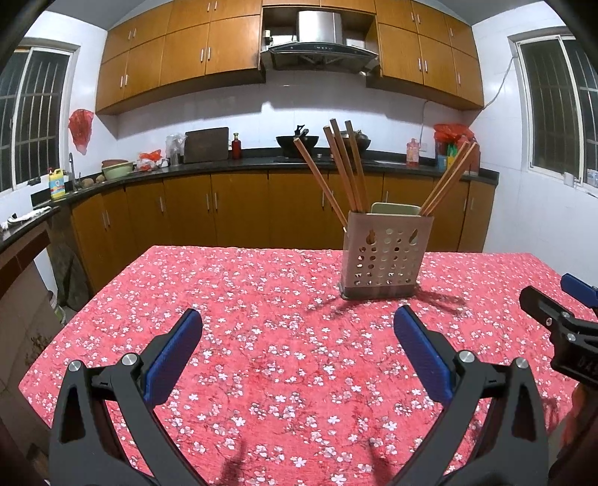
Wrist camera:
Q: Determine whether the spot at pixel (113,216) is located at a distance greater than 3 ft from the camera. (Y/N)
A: Y
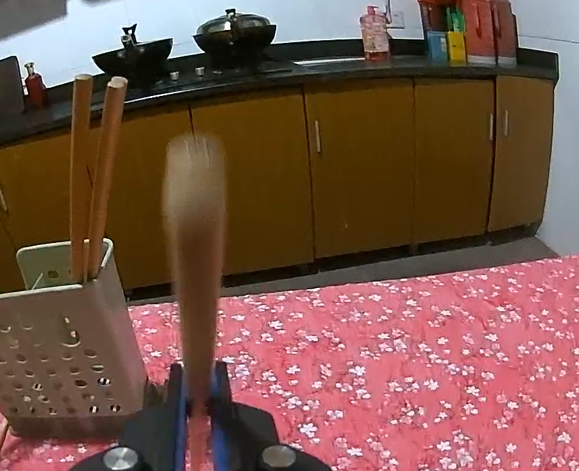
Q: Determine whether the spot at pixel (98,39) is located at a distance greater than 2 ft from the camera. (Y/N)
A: Y
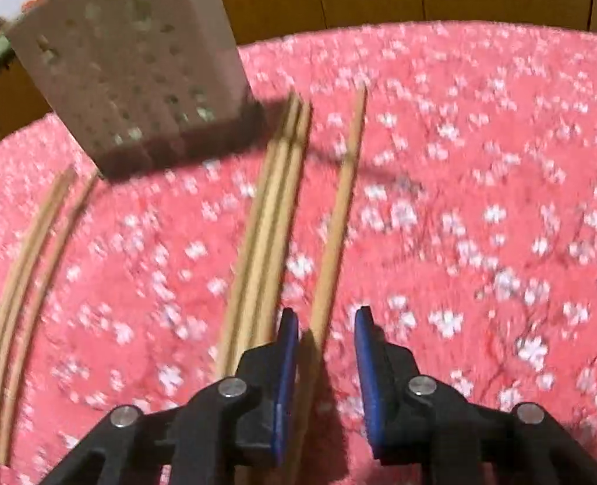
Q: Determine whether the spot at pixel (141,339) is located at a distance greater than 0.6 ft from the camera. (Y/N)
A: N
